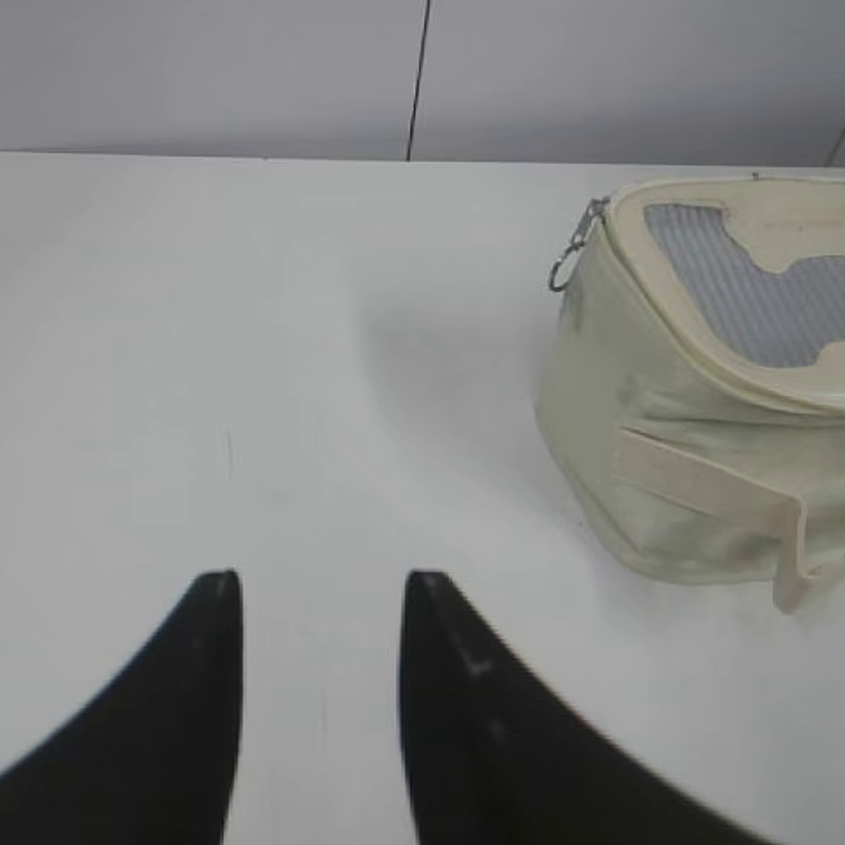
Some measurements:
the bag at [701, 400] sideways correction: Right 0.130 m
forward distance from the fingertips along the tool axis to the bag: 0.175 m
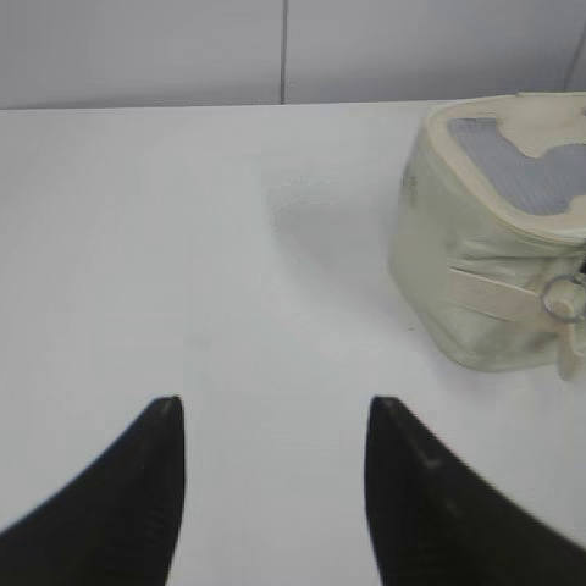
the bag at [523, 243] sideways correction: Right 0.120 m
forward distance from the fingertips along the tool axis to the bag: 0.175 m
